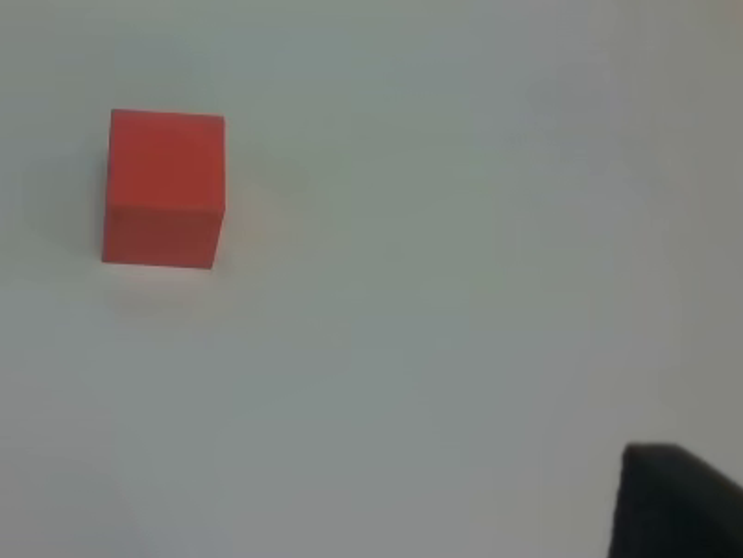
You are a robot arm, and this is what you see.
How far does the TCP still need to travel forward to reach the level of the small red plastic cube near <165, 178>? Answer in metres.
0.246 metres
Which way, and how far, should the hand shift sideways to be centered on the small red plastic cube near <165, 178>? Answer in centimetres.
Left by 2.8 centimetres
